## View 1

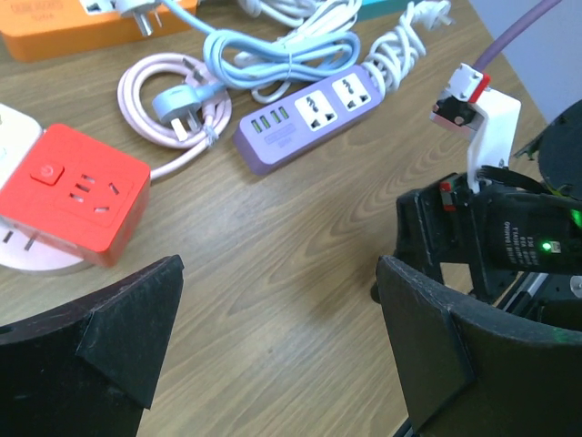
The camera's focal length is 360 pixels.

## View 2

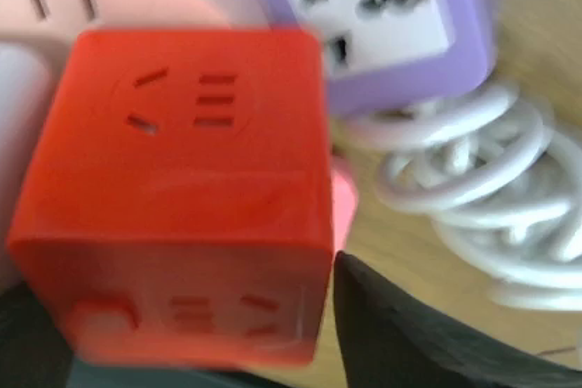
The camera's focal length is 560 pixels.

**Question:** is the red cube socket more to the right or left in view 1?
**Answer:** left

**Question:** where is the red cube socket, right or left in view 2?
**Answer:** left

